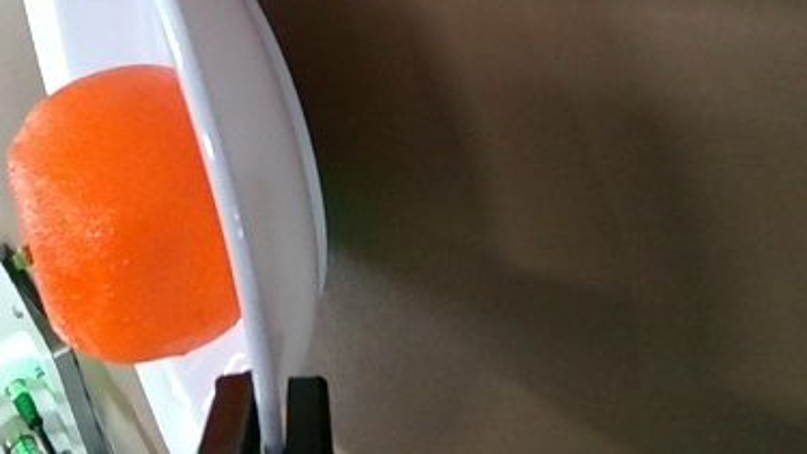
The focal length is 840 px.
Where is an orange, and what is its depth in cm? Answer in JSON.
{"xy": [104, 164], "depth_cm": 17.7}
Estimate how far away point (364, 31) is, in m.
0.184
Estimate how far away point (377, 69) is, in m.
0.185
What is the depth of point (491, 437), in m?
0.206
